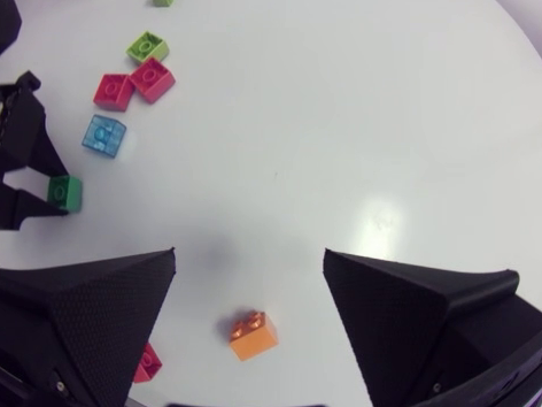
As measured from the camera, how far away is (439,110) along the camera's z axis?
0.23 metres

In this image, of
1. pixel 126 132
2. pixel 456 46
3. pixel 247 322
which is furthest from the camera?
pixel 456 46

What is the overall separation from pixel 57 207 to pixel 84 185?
36 millimetres

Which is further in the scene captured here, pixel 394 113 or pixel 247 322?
pixel 394 113

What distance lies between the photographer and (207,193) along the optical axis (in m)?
0.21

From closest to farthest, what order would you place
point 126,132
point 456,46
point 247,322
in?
point 247,322, point 126,132, point 456,46

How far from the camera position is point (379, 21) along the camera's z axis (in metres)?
0.24

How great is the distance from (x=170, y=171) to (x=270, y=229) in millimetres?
98

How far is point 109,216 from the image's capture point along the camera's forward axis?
0.679 ft

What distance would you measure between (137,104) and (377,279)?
9.77 inches

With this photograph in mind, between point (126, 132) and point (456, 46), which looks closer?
point (126, 132)

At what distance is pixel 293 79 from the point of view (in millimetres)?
225

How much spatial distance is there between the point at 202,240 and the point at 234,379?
134 mm

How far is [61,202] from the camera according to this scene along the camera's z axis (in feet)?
0.62

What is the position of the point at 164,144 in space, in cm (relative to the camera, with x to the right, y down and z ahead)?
(-9.4, -5.2, 21.5)

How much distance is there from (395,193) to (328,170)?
67 mm

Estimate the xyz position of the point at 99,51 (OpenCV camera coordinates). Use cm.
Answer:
(-20.3, -18.0, 22.2)

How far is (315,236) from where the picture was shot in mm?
213

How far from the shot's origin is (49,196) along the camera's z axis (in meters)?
0.19

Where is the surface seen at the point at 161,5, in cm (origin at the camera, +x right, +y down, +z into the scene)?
(-12.8, -23.7, 22.6)

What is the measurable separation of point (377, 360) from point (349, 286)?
0.03 meters

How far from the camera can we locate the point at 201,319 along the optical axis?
0.20 meters

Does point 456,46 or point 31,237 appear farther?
point 456,46
